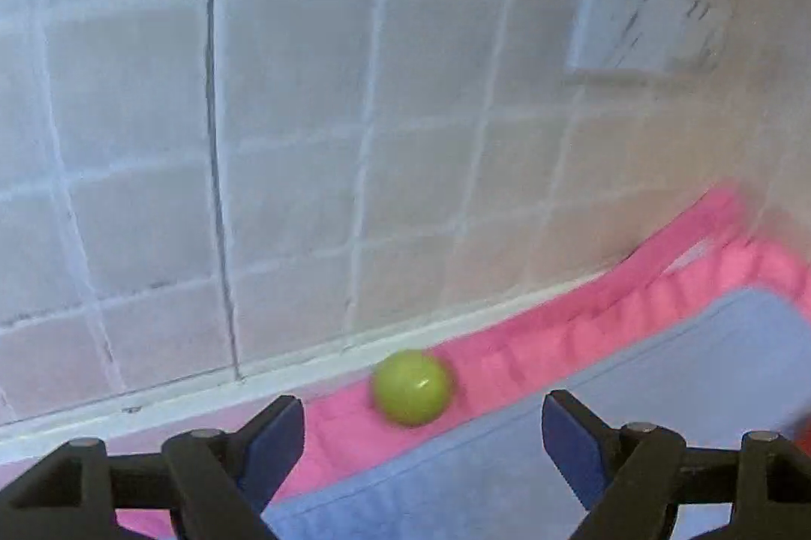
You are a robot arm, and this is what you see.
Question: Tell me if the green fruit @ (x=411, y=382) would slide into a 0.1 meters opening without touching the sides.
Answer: Yes.

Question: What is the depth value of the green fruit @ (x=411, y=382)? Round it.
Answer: 0.36 meters.

